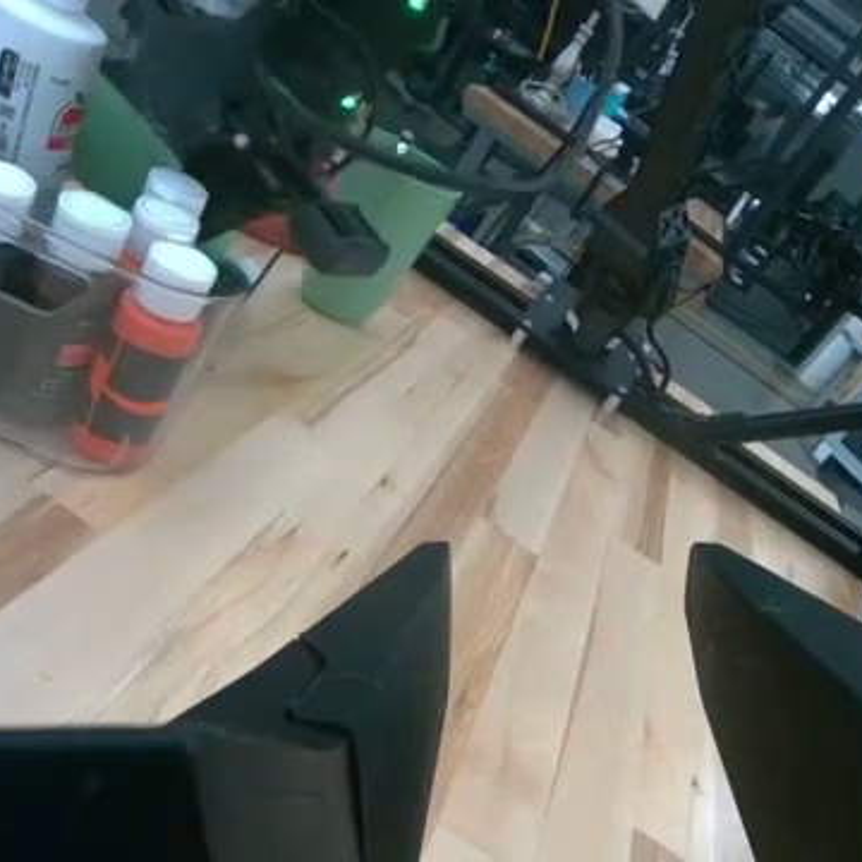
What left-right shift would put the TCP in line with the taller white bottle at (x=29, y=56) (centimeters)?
20.9 centimeters left

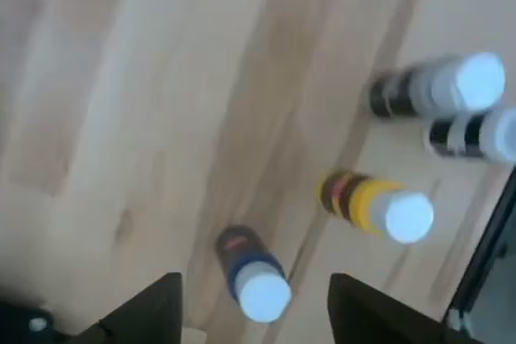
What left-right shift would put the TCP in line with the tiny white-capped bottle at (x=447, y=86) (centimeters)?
10.2 centimeters right

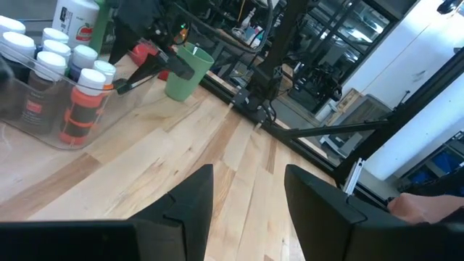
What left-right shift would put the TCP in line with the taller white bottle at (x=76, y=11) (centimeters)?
23.1 centimeters left

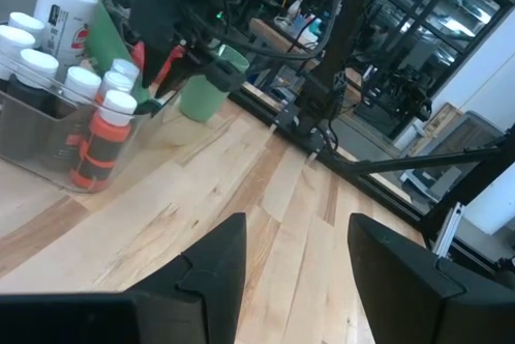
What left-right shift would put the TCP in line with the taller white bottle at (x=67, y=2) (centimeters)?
20.7 centimeters left

